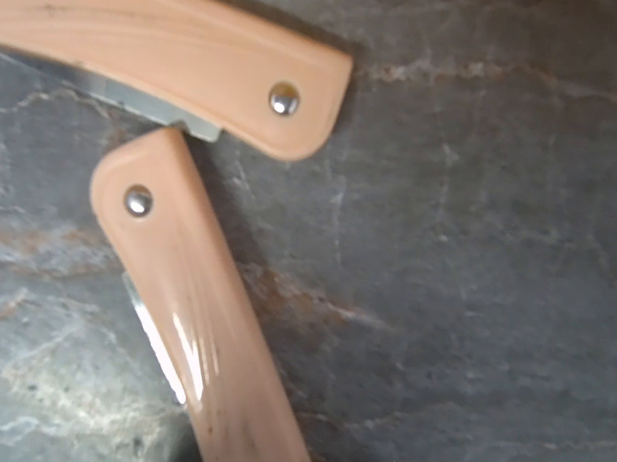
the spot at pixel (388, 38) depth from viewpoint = 9.1 cm
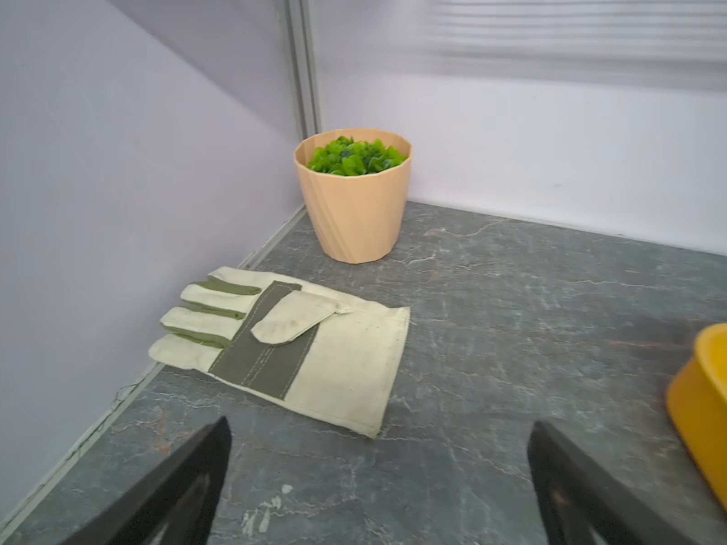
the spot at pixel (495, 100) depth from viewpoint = 42.1 cm
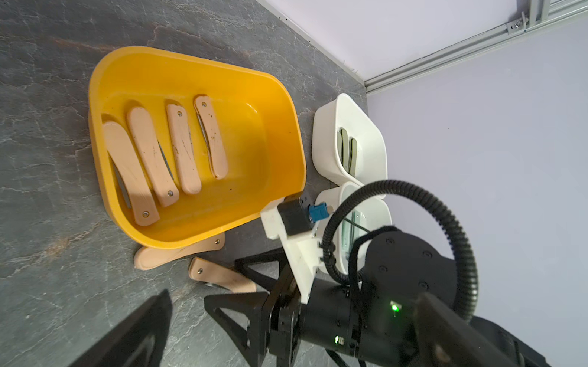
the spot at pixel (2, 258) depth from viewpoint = 17.7 cm
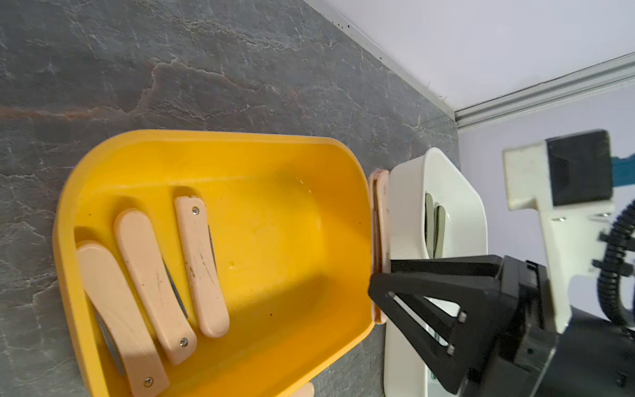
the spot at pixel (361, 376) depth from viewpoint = 39.4 cm
